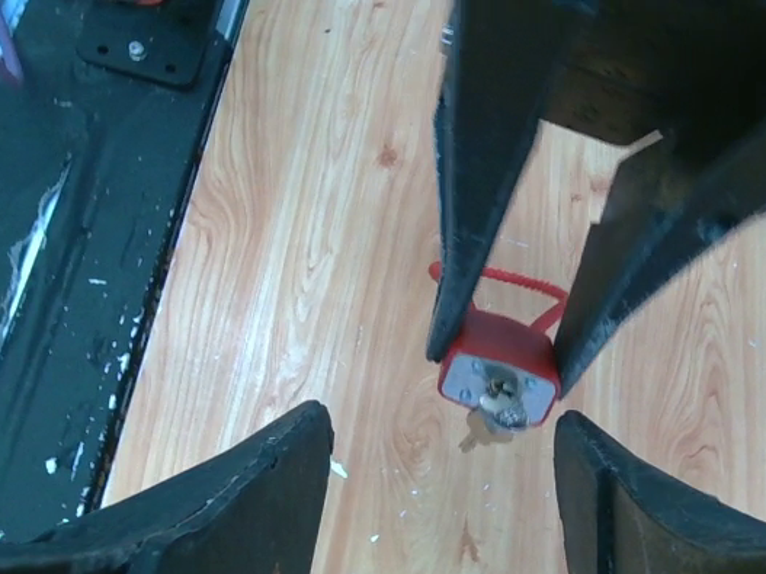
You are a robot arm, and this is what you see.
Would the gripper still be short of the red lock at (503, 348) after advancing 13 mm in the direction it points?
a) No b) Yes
b
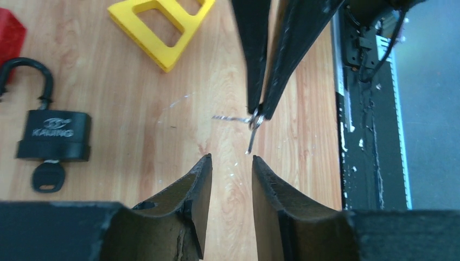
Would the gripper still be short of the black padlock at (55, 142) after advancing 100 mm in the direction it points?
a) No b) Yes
a
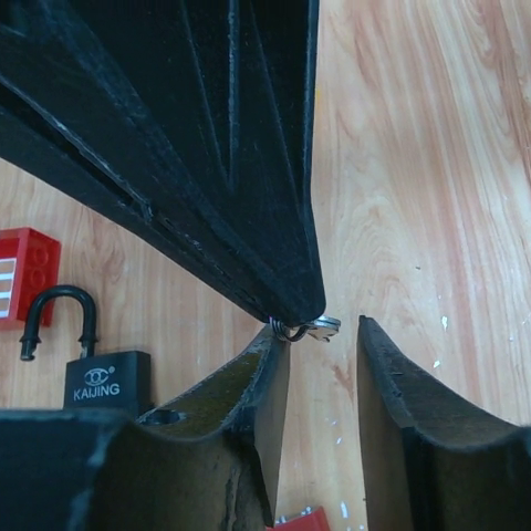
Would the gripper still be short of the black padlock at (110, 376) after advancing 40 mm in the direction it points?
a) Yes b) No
a
